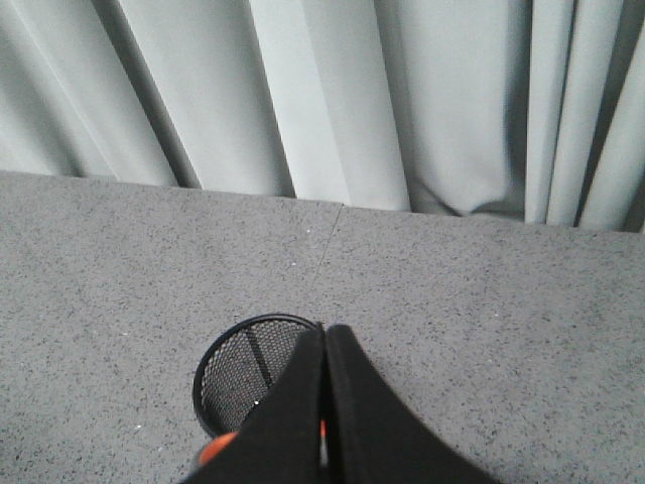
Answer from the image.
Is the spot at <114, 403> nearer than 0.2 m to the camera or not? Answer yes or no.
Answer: No.
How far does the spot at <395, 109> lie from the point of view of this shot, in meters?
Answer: 0.460
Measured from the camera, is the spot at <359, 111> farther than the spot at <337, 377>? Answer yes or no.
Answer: Yes.
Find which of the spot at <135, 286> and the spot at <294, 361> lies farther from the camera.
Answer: spot at <135, 286>
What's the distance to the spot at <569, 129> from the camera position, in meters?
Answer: 0.421
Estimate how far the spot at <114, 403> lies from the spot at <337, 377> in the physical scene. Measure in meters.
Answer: 0.367
